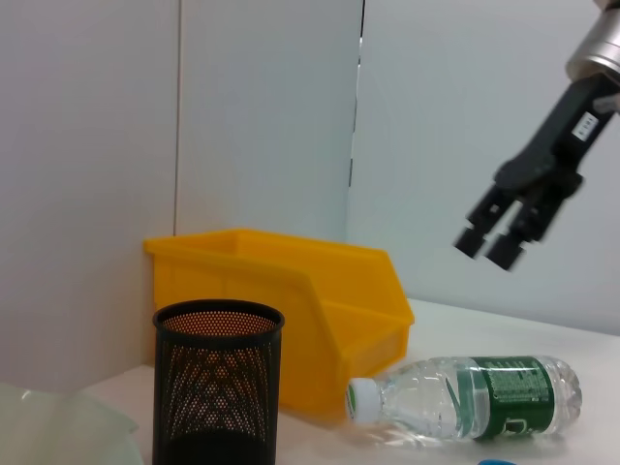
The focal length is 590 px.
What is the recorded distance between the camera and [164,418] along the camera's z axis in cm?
35.8

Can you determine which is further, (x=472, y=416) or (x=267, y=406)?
(x=472, y=416)

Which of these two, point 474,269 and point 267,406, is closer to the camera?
point 267,406

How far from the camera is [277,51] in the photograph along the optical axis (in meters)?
0.694

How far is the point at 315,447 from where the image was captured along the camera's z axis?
428 millimetres

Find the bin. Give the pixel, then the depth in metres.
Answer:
[292,301], 0.458 metres

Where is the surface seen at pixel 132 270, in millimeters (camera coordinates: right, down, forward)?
(-155, 33, 535)

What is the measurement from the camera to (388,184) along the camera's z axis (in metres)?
0.888

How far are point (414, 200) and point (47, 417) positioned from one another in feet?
2.034

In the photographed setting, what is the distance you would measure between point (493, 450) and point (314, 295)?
173 millimetres

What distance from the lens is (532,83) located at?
782 millimetres

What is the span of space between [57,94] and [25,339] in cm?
18.6

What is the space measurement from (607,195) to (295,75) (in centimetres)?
42.3

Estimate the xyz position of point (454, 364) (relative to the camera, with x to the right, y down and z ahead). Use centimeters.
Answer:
(11.4, 9.8, 44.5)

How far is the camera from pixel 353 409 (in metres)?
0.426

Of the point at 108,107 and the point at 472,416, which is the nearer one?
the point at 472,416

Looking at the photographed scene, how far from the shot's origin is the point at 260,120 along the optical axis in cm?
68.2

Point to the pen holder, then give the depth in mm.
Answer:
(218, 388), 346 mm

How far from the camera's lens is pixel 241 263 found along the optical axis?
480 mm
